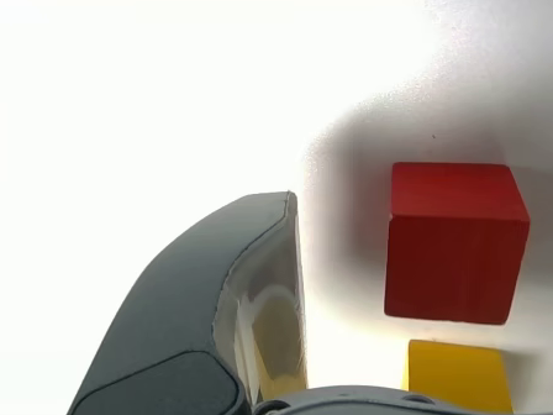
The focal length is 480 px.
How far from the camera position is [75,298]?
249 millimetres

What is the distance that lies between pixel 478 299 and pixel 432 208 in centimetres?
3.4

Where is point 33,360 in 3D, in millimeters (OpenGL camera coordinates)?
(-145, -91, -284)

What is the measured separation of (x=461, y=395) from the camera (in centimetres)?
18.6

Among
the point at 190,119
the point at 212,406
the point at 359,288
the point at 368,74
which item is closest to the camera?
the point at 212,406

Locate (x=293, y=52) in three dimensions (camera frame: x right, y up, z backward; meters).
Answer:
(0.006, 0.052, -0.166)

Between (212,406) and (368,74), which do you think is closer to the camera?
(212,406)

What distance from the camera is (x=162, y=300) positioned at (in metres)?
0.09

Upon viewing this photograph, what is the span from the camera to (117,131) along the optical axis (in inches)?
7.72

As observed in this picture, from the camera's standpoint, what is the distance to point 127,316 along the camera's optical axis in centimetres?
8.3

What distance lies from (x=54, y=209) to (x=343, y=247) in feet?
0.43

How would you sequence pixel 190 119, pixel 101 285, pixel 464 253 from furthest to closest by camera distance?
pixel 101 285 → pixel 190 119 → pixel 464 253

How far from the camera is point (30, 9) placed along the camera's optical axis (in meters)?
0.18

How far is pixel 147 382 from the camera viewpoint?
70 millimetres

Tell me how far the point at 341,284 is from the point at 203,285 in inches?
5.05

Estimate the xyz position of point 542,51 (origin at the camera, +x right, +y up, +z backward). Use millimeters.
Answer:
(82, 48, -149)

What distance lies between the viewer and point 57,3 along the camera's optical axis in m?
0.18

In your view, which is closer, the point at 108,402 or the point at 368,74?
the point at 108,402

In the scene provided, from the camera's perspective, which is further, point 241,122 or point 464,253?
point 241,122

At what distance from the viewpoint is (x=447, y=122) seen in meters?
0.17

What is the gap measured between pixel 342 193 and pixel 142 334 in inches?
4.75

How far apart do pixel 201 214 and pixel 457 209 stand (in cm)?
10.6

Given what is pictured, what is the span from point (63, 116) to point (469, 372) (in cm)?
19.8
